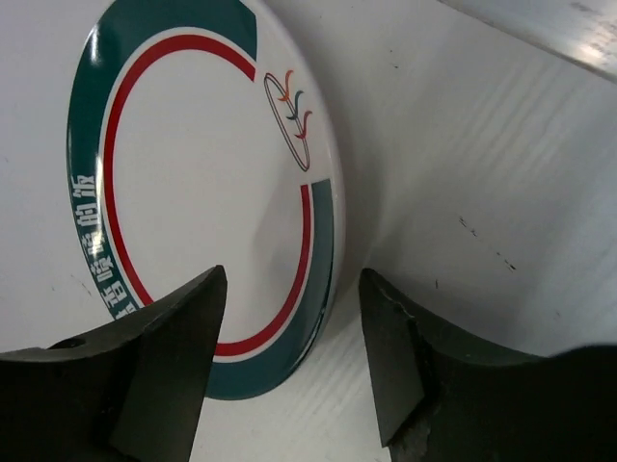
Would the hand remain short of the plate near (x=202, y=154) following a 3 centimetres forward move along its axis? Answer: yes
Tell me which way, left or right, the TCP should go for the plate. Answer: left
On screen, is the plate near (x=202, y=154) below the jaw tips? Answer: no
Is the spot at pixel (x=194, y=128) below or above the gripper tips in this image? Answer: above
